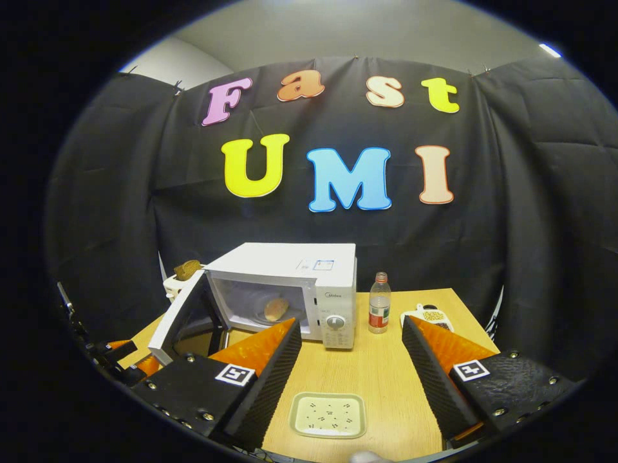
Input: What's the distance from my viewpoint to the brown bread roll at <275, 309>? Round it. Write numbers in words.
Output: fifty-six centimetres
Input: What's farther from the viewpoint: point <226, 254> or the white box-shaped microwave oven at <295, 283>?
Output: point <226, 254>
Input: Quick one: depth of the pale wooden table at <379, 379>? Round it. Write numbers in words.
Output: thirty-four centimetres
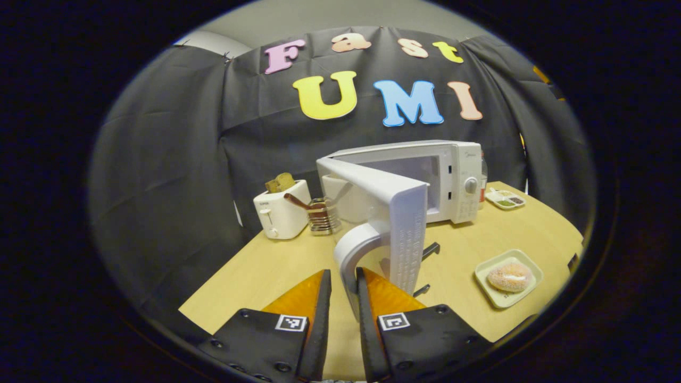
Input: What's the distance from my viewpoint to point <344, 320>? Round it. Write numbers in words.
Output: twenty-two centimetres
Input: What's farther from the viewpoint: point <261, 242> or the table at <256, 272>?
Output: point <261, 242>
Input: Quick one: depth of the white microwave at <451, 181>? Round it. Write numbers in words.
Output: forty centimetres
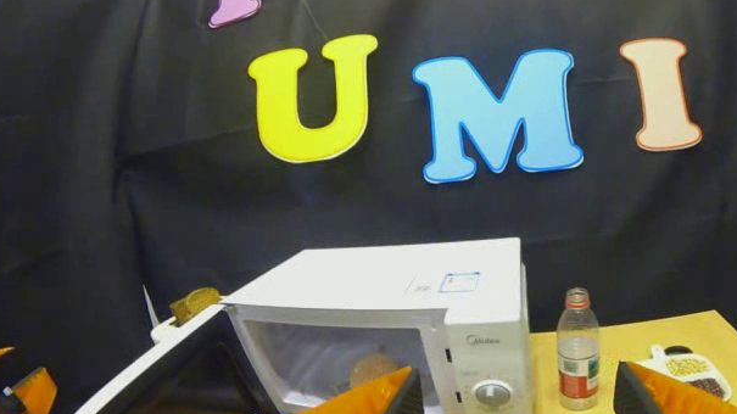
Input: What's the distance from my viewpoint to point <623, 134>? Round it. Write numbers in words.
Output: sixty-nine centimetres
Input: What's farther from the viewpoint: point <361, 85> or the glossy white plastic-looking microwave oven at <412, 300>?
Output: point <361, 85>
Input: Quick one: depth of point <481, 407>? Round it. Write numbers in words.
Output: thirty-nine centimetres
